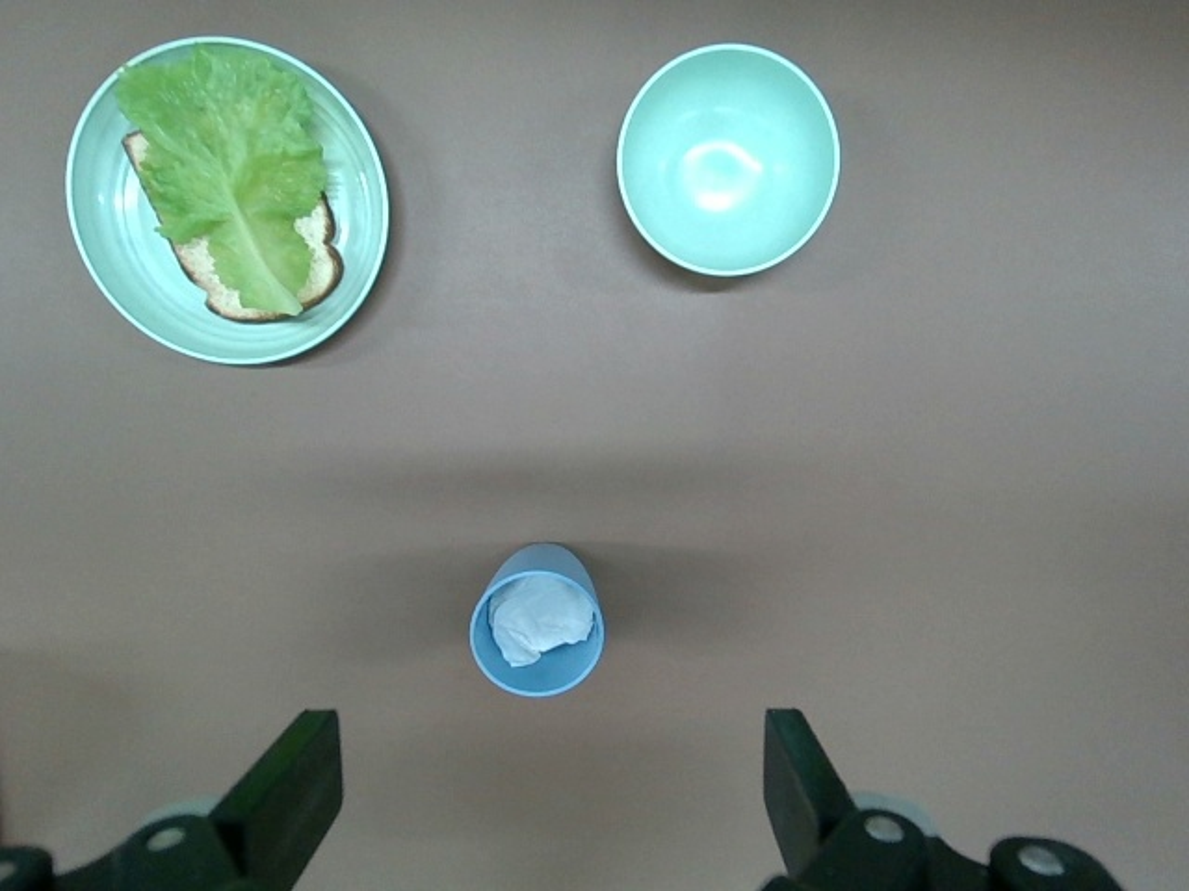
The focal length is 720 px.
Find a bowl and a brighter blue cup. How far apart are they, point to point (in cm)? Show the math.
Bowl: at (729, 156), depth: about 47.1 cm
Brighter blue cup: at (563, 667), depth: about 45.4 cm
Offset across the image: about 34.7 cm
Depth offset = 47.1 - 45.4 = 1.7 cm
Distance = sqrt(offset across the image^2 + depth offset^2) = sqrt(34.7^2 + 1.7^2) = 34.7 cm
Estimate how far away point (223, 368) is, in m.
0.493
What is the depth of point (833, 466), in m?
0.520
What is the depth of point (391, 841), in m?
0.558
